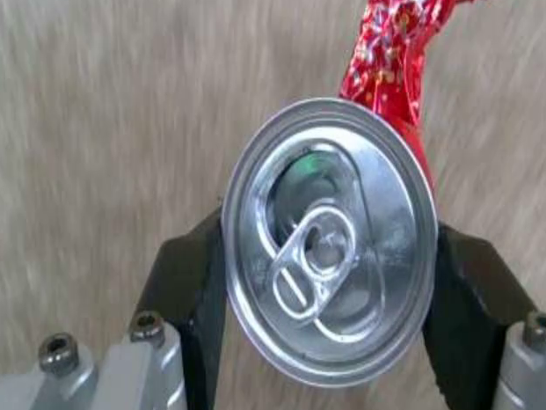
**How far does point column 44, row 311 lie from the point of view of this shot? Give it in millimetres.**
172

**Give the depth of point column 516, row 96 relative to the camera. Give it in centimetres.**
19.9

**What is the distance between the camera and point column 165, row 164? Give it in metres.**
0.194

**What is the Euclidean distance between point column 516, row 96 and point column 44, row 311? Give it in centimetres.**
22.2

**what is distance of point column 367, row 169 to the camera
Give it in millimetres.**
116

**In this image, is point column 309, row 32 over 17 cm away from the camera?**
Yes.

